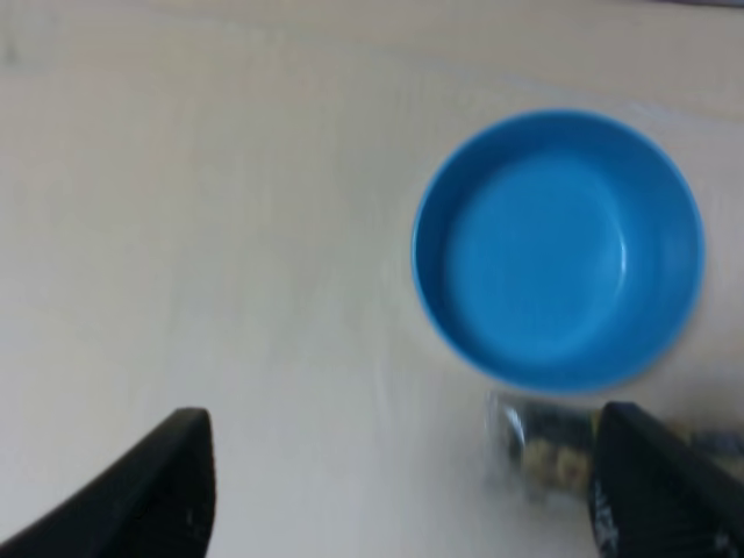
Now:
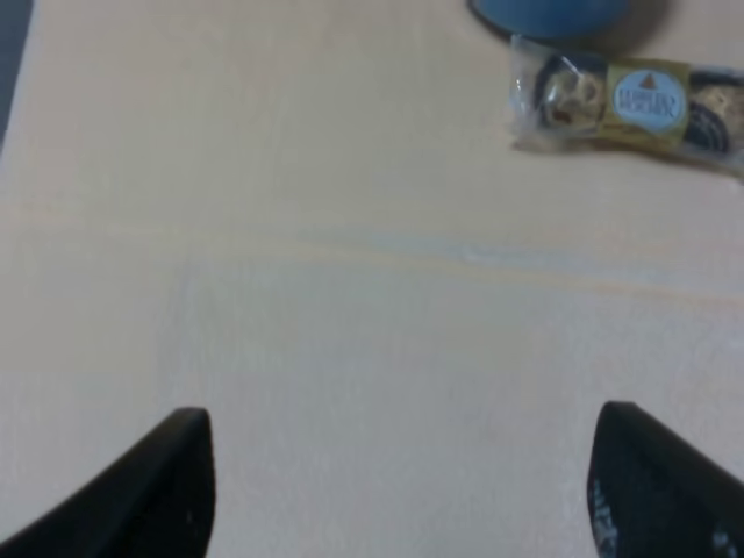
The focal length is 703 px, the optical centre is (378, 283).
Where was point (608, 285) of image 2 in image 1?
out of view
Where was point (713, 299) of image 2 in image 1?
out of view
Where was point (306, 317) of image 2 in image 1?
out of view
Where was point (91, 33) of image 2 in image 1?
out of view
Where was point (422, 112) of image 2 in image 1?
[392, 513]
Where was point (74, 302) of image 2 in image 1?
out of view
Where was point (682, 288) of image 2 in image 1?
out of view
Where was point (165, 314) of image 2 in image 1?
out of view
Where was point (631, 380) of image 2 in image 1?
out of view
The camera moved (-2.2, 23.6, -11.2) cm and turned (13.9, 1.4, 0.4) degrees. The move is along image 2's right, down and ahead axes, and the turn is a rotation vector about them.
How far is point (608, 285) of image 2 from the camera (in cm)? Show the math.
Match in image 1: out of view, so can't triangulate
Estimated depth ≈ 32.6 cm
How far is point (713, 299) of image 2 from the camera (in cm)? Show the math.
Match in image 1: out of view, so can't triangulate
Estimated depth ≈ 32.4 cm
